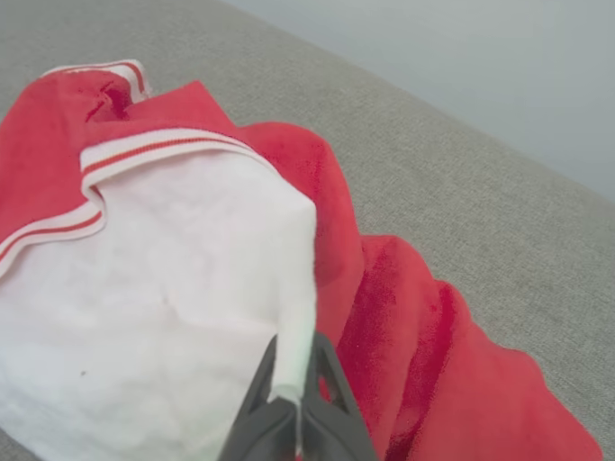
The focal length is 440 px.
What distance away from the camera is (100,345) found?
0.132m

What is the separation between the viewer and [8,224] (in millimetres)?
164

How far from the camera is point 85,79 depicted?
186mm

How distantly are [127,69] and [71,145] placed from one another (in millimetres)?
50

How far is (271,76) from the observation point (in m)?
0.334

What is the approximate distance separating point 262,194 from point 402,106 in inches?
9.22

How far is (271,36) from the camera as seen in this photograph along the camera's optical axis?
383mm

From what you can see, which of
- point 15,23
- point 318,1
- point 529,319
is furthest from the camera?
point 318,1

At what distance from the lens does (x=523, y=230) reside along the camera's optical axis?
0.856ft

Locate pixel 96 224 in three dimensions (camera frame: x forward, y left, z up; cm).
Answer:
(15.2, 7.2, 0.2)

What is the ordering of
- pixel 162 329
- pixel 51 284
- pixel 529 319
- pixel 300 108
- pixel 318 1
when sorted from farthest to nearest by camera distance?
pixel 318 1, pixel 300 108, pixel 529 319, pixel 51 284, pixel 162 329

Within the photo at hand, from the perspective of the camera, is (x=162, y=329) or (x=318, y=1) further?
(x=318, y=1)

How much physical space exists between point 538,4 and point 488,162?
167 mm

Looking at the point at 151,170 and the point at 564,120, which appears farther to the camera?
the point at 564,120

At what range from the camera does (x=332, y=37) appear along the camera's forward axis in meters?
0.515

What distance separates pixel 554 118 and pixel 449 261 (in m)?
0.264

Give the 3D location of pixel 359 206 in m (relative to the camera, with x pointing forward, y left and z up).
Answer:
(0.257, -0.030, 0.013)

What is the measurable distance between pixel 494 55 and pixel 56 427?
1.440 feet

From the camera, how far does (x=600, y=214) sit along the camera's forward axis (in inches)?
11.23

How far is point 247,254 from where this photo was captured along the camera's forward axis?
0.431 ft

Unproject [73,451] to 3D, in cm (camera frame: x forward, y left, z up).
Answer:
(12.8, 7.1, -6.7)

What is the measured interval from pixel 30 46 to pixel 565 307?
0.403 m

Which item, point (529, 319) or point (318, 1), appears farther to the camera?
point (318, 1)
